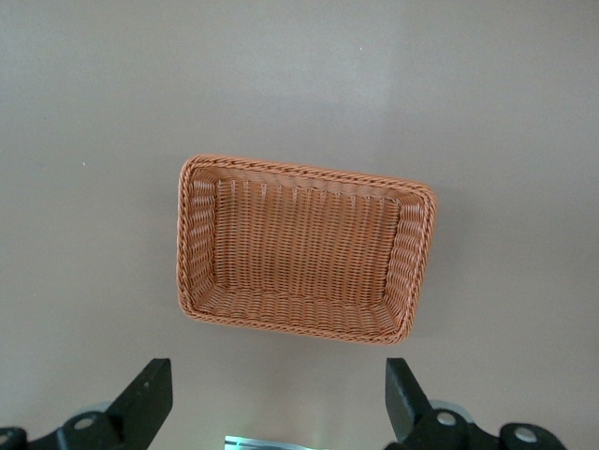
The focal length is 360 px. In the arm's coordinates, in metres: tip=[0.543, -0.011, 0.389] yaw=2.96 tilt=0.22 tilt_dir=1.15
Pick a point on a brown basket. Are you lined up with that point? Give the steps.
Brown basket: at (294, 248)
Spot straight below the gripper: (308, 194)
Offset right in the image ≈ -0.022 m
Offset up in the image ≈ -0.084 m
Image right, in the arm's axes = (cos(yaw), sin(yaw)) = (cos(2.96), sin(2.96)) = (-0.984, 0.181)
Image up, in the arm's axes = (-sin(yaw), cos(yaw)) = (-0.181, -0.984)
Move = offset right * image right + offset up * image up = -0.022 * (-0.984, 0.181) + (-0.084) * (-0.181, -0.984) = (0.037, 0.079) m
New position = tip + move = (0.543, -0.011) + (0.037, 0.079) = (0.580, 0.068) m
Length of the move = sqrt(0.037^2 + 0.079^2) = 0.087 m
Lined up (within 0.02 m)? 0.087 >= 0.02, so no
